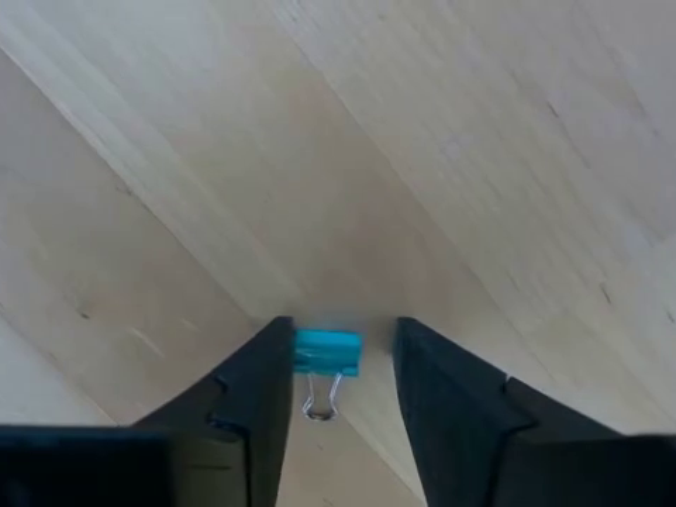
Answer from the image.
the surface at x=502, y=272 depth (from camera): 9.4 cm.
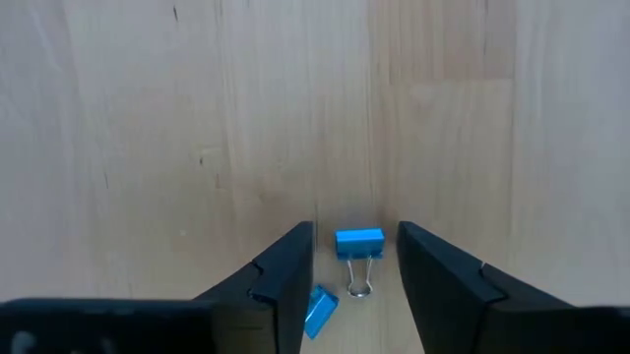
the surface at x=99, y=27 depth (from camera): 9.4 cm.
